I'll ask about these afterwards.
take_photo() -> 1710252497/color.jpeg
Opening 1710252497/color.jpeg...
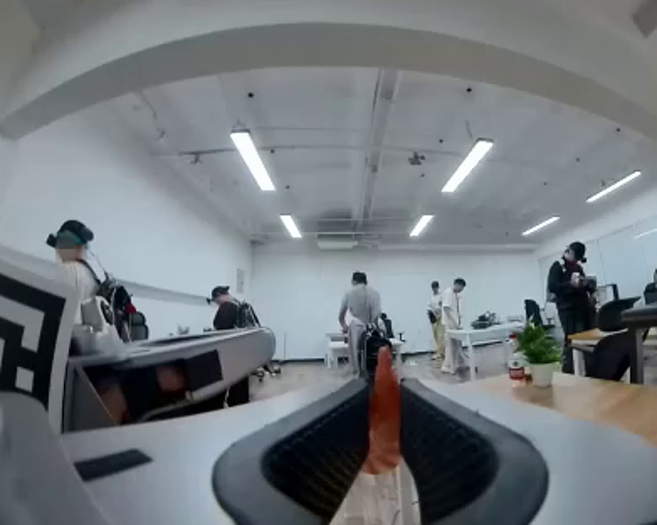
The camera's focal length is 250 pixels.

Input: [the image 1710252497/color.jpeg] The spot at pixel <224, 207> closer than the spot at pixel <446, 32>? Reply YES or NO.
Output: NO
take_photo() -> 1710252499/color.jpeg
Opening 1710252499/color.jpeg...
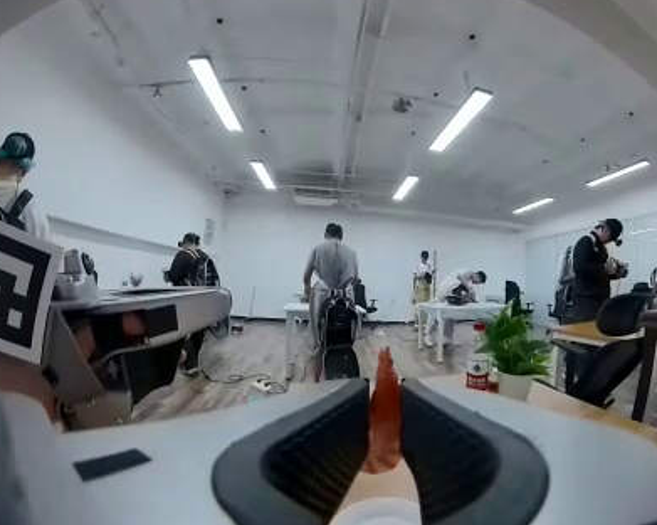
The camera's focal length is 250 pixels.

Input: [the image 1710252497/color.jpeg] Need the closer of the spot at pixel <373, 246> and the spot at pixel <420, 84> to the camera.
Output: the spot at pixel <420, 84>
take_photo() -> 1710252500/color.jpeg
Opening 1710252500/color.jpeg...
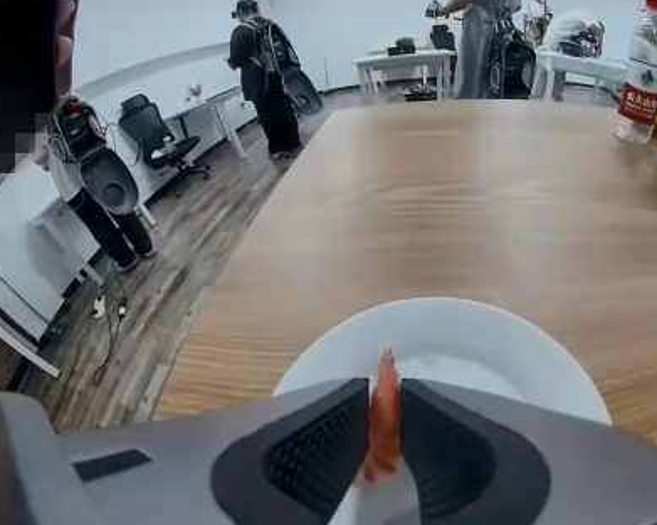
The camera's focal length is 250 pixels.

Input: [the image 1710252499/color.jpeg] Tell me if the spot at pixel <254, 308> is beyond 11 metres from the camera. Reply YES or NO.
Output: NO
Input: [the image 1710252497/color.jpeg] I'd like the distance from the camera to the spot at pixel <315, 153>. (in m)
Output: approximately 3.73 metres
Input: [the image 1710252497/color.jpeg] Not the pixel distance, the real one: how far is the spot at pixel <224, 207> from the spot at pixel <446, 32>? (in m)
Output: approximately 5.28 metres
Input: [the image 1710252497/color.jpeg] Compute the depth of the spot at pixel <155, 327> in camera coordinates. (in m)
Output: approximately 3.39 metres
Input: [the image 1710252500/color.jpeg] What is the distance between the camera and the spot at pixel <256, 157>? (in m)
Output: approximately 2.98 metres
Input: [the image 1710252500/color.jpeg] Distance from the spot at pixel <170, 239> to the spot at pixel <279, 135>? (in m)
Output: approximately 1.53 metres
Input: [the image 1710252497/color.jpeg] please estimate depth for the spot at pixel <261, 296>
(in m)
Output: approximately 6.63 metres
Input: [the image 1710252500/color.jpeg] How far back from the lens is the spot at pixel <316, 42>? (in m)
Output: approximately 4.35 metres
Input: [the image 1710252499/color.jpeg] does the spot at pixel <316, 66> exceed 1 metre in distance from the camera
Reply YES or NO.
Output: YES
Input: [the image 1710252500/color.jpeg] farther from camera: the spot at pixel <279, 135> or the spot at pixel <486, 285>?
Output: the spot at pixel <279, 135>
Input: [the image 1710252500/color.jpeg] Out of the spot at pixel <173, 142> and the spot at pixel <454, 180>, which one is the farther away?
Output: the spot at pixel <173, 142>
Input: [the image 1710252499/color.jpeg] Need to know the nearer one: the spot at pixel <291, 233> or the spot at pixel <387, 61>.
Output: the spot at pixel <387, 61>
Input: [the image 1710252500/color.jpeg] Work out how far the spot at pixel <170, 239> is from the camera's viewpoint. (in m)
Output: approximately 2.17 metres
